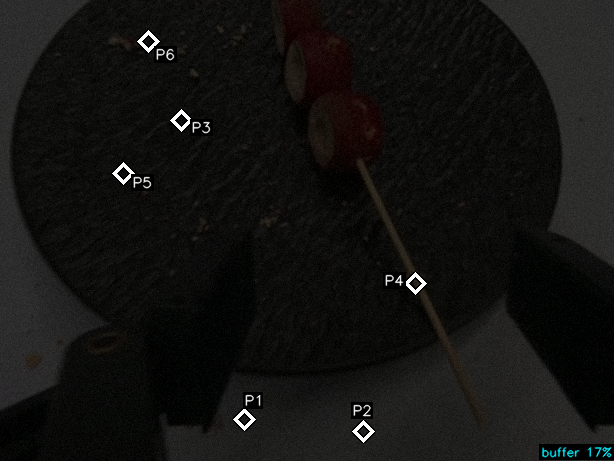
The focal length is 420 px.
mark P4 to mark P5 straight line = 11.2 centimetres
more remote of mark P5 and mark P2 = mark P5
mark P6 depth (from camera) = 18.6 centimetres
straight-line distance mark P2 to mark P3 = 13.6 centimetres
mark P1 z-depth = 13.7 centimetres
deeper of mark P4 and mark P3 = mark P3
